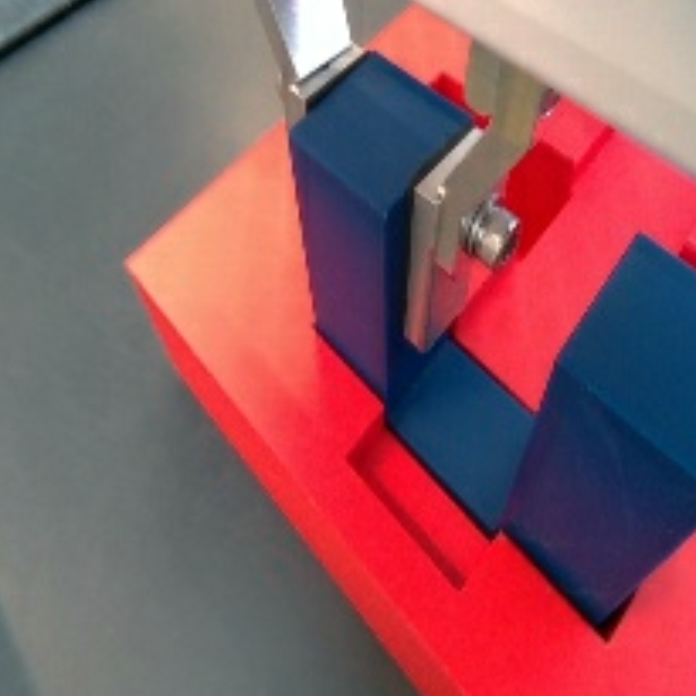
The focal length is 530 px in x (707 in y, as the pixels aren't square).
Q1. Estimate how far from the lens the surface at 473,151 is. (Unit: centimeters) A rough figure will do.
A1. roughly 11 cm

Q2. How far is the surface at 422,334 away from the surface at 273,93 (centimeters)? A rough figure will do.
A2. roughly 20 cm

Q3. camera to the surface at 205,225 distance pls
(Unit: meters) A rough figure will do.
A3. roughly 0.19 m

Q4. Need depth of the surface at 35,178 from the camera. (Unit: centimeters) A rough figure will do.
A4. roughly 28 cm

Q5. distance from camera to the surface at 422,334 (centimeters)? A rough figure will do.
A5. roughly 14 cm

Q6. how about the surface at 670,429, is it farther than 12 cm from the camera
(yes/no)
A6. no

